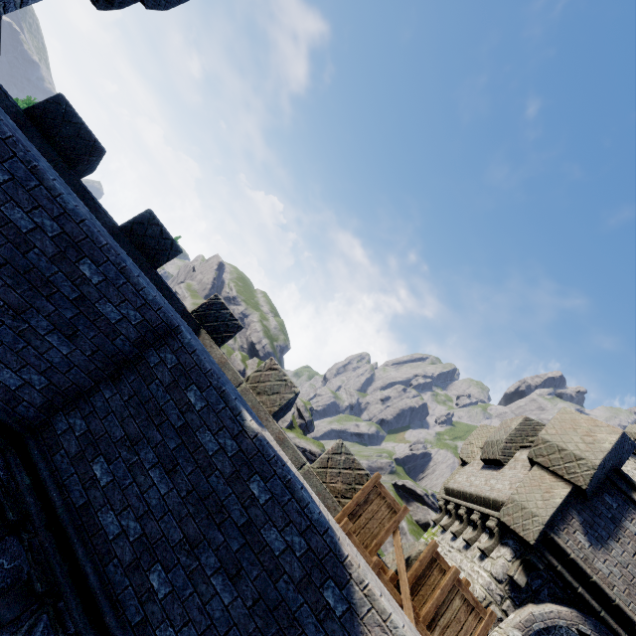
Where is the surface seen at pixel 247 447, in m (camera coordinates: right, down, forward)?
(-0.97, 1.80, 4.41)

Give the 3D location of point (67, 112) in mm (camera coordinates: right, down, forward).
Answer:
(-5739, -4694, 7273)

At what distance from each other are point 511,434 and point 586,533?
10.6ft

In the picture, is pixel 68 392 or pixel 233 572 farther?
pixel 68 392

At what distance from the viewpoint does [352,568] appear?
12.6ft

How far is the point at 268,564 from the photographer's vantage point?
388 centimetres

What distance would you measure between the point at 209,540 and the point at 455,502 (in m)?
9.90

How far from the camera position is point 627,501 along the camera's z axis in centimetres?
766

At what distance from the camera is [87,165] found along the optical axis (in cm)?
786

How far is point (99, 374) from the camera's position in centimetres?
480

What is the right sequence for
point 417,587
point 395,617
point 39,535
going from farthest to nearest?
point 417,587 → point 39,535 → point 395,617

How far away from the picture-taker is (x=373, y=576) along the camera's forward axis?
4.20 meters

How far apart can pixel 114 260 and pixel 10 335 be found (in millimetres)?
1615

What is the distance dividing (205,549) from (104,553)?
1.26 metres

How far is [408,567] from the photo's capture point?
7320 mm

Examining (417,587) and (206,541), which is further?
(417,587)

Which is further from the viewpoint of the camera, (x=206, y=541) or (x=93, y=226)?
(x=93, y=226)

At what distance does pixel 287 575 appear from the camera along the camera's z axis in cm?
383

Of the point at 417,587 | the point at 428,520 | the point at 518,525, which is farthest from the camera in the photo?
the point at 428,520

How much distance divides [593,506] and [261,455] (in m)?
8.50

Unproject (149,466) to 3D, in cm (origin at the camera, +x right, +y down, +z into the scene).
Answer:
(-230, 203, 435)

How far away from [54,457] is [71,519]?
87 centimetres

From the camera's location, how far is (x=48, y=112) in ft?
23.4
